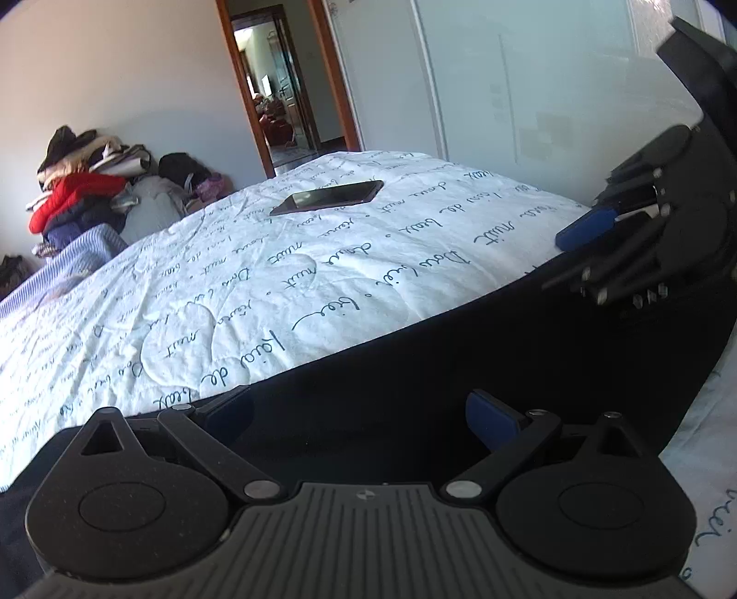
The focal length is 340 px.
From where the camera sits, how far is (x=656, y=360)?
0.460 ft

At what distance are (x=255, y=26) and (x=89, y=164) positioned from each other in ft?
9.91

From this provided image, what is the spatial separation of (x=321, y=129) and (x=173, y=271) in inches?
158.63

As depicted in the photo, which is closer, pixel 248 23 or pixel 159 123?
pixel 159 123

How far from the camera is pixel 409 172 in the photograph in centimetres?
46.1

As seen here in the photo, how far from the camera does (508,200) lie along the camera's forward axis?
32.7 centimetres

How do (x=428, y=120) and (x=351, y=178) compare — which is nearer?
(x=351, y=178)

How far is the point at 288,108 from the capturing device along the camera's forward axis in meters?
3.90

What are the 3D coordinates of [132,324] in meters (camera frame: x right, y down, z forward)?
(-0.267, 0.019, 0.330)

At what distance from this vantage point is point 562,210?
0.954 ft

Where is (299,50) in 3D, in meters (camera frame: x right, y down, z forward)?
(-0.766, -3.037, 3.173)

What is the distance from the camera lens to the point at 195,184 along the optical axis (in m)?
2.04

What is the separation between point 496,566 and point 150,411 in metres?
0.26

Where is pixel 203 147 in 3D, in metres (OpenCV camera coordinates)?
(-1.195, -1.190, 2.150)

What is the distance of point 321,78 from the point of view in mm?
3372

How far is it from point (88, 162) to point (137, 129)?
20.14 inches

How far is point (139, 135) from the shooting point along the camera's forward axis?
1870 millimetres

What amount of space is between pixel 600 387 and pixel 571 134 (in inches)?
22.62

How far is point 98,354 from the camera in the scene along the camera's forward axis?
0.979ft

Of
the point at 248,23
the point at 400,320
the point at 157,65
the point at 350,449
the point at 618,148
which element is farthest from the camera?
the point at 248,23

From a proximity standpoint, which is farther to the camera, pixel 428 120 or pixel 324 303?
pixel 428 120

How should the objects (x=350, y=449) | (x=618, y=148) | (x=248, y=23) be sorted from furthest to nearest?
(x=248, y=23) → (x=618, y=148) → (x=350, y=449)

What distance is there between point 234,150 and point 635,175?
8.717 ft
